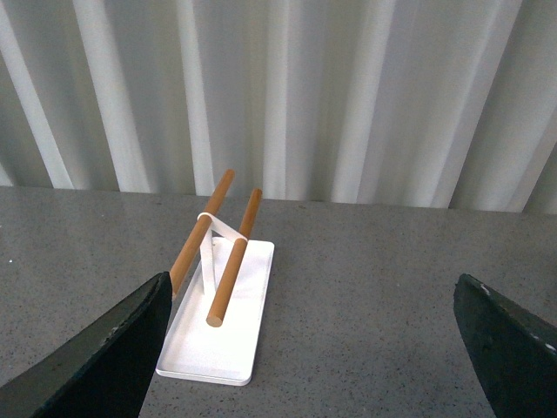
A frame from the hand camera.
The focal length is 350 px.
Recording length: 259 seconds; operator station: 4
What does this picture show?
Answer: A white tray-like base with a white support holding two slanted brown rods stands between two black gripper fingers, with pale curtain-like folds behind it.
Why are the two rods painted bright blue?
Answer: They aren't blue; they're brown.
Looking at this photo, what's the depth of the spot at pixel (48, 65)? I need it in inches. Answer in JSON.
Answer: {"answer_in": 23.4}
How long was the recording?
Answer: 259 seconds
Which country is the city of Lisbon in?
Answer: Portugal
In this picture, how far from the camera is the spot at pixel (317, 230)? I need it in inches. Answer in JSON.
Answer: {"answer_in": 24.7}
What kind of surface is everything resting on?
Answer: A flat, dark grey surface
